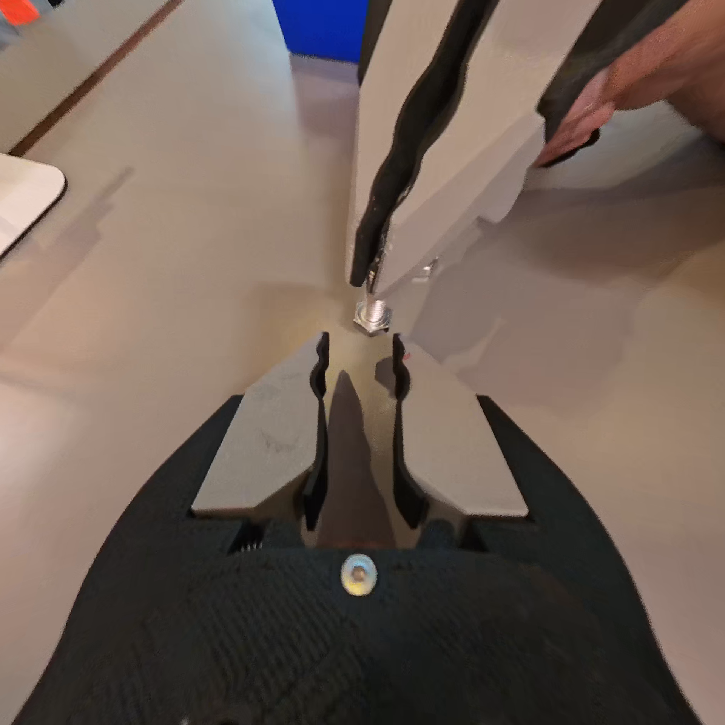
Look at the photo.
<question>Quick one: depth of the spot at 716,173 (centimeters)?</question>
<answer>The depth is 20.5 cm.</answer>
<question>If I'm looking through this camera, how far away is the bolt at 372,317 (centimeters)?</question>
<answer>The depth is 15.5 cm.</answer>
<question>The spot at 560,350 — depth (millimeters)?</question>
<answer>168 mm, roughly.</answer>
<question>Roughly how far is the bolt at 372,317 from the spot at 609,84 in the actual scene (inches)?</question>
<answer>Looks like 4.4 in.</answer>
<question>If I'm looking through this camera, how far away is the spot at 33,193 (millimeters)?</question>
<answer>About 251 mm from the camera.</answer>
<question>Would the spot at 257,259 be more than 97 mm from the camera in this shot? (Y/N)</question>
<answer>Y</answer>
